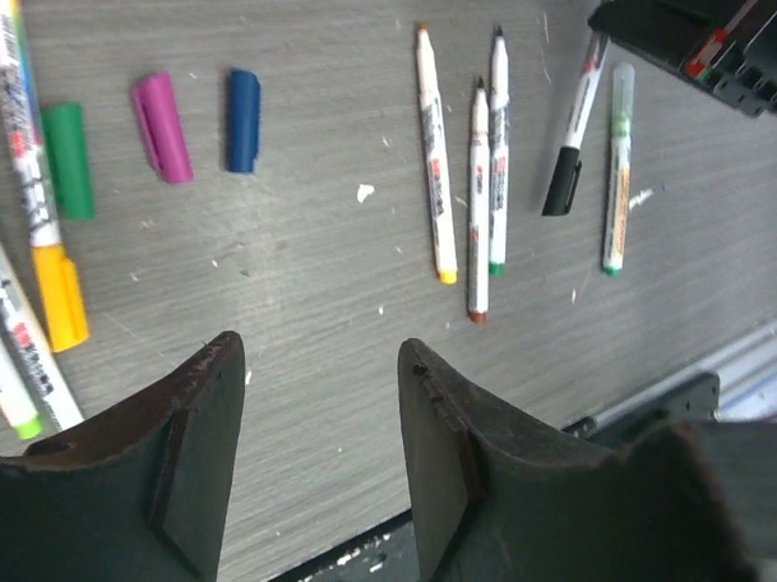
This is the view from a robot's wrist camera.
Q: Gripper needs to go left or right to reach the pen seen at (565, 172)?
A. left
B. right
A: B. right
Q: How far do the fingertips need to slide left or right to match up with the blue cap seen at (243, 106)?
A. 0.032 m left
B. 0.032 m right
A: A. 0.032 m left
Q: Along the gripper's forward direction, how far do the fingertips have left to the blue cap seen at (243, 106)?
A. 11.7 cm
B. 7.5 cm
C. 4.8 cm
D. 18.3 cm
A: A. 11.7 cm
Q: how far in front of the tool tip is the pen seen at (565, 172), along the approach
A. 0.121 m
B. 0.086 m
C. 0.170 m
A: C. 0.170 m
